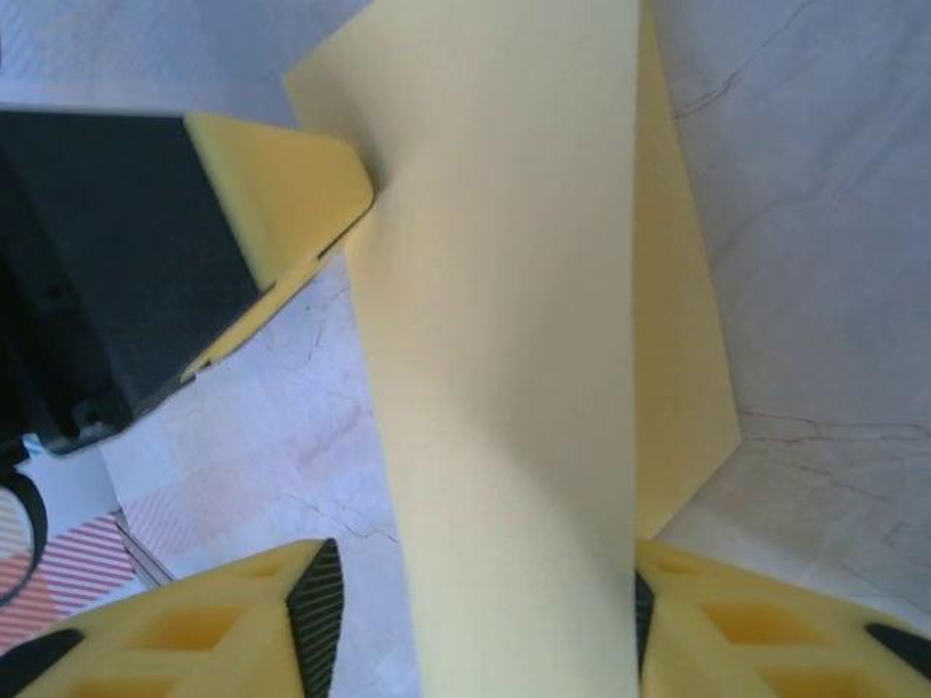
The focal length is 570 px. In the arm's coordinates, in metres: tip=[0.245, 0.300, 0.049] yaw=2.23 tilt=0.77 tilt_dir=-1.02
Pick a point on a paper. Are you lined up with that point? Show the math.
Paper: pixel (495, 364)
Going straight down, the gripper lands at: (588, 474)
Error right in the image: about -0.026 m
Error up in the image: about 0.017 m
Image right, in the arm's axes = (cos(yaw), sin(yaw)) = (cos(2.23), sin(2.23)) = (-0.612, 0.790)
Image up, in the arm's axes = (-sin(yaw), cos(yaw)) = (-0.790, -0.612)
Move = error right * image right + error up * image up = -0.026 * (-0.612, 0.790) + 0.017 * (-0.790, -0.612) = (0.002, -0.031) m
Goal = tip + move = (0.245, 0.300) + (0.002, -0.031) = (0.247, 0.269) m
Distance to move = sqrt(0.002^2 + (-0.031)^2) = 0.031 m
Lined up (within 0.02 m)? 0.031 >= 0.02, so no
